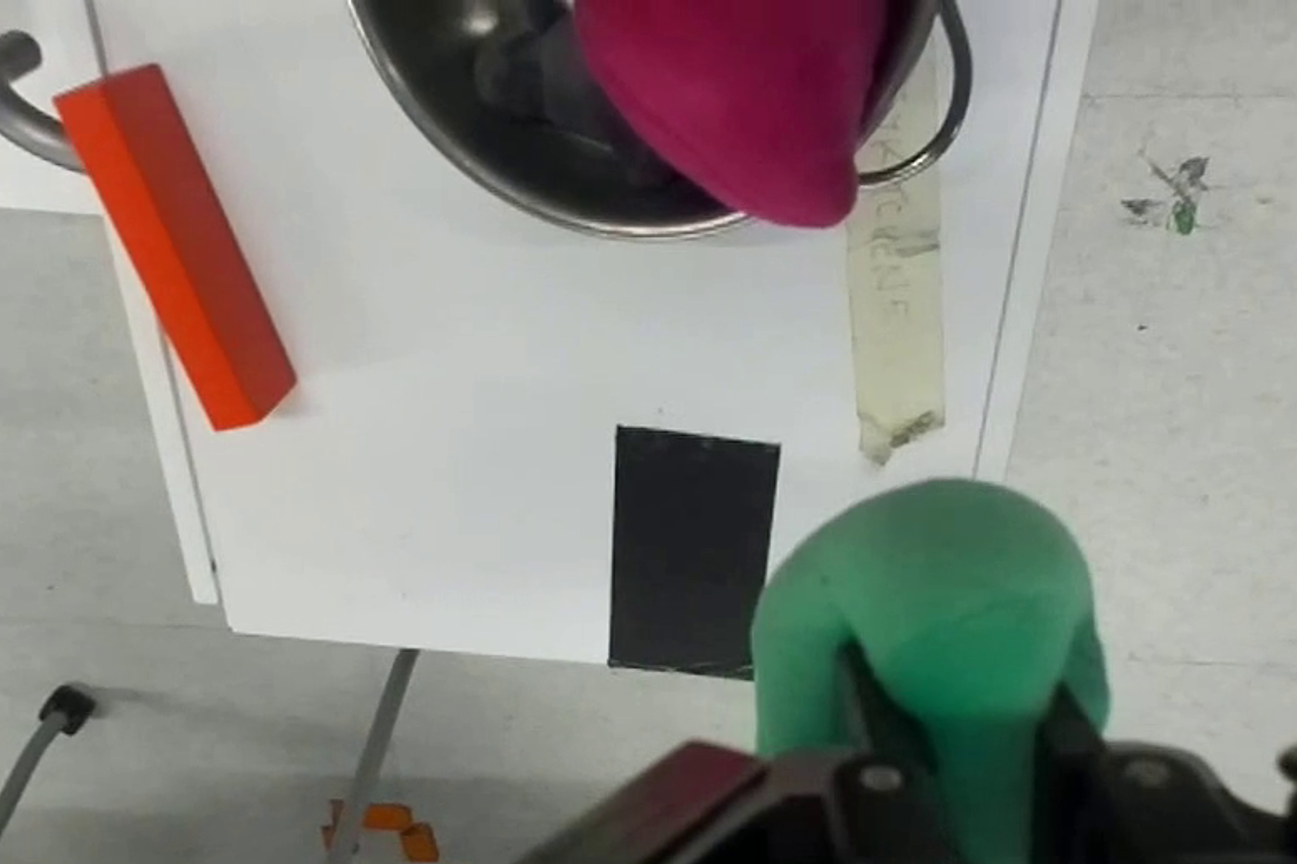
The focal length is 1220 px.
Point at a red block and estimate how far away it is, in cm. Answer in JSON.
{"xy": [119, 114], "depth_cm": 29.3}
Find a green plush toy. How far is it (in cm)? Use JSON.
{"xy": [936, 579], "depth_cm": 15.8}
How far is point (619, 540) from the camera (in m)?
0.38
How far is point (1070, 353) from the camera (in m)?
1.16
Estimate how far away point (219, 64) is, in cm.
31.0
